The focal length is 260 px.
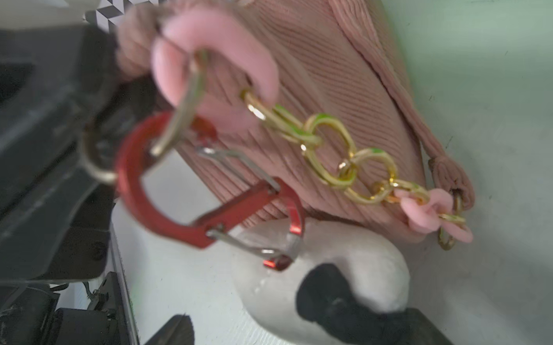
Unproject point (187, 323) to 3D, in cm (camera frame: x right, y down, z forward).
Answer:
(-3.4, 5.3, 9.9)

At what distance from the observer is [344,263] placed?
8.2 cm

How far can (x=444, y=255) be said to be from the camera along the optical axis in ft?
0.482

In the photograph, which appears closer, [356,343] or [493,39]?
[356,343]

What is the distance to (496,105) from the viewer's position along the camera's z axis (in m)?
0.159

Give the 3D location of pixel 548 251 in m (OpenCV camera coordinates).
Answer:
(0.123, 0.033, 0.123)

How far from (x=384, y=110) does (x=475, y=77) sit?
0.296 ft

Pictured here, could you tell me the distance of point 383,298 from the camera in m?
0.077

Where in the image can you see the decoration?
(328, 275)

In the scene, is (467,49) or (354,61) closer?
(354,61)

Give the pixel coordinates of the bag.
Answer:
(319, 70)

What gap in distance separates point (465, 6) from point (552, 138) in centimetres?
11.3

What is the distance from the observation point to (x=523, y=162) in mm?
141

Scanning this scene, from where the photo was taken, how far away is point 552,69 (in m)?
0.148

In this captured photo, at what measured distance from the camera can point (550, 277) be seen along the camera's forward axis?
0.120 metres

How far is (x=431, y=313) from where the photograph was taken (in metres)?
0.141

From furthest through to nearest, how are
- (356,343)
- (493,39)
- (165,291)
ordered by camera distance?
(165,291), (493,39), (356,343)

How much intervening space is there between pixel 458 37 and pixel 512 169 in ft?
0.326

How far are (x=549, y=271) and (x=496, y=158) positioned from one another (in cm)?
5.6
